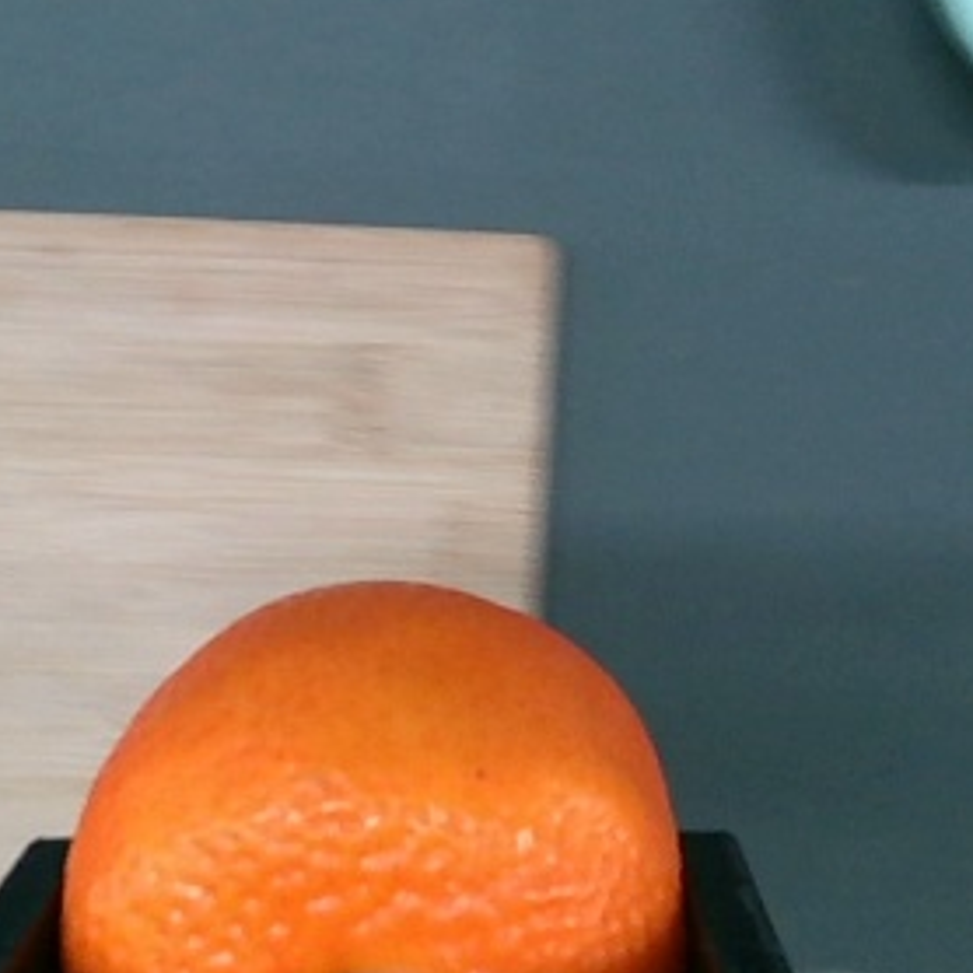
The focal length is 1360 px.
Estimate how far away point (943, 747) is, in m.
0.485
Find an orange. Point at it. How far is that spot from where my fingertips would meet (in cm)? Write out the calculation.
Where the fingertips would meet: pixel (387, 951), depth ≈ 16.4 cm
Orange: pixel (372, 922), depth ≈ 12.1 cm
Ahead = object depth - fingertip depth = 12.1 - 16.4 = -4.3 cm
Right of the fingertips ≈ 0.1 cm
Down from the fingertips ≈ -1.9 cm
Distance = √(ahead² + right² + down²) = √((-4.3)² + 0.1² + (-1.9)²) = 4.7 cm
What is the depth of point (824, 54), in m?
0.431
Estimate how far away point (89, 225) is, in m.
0.415
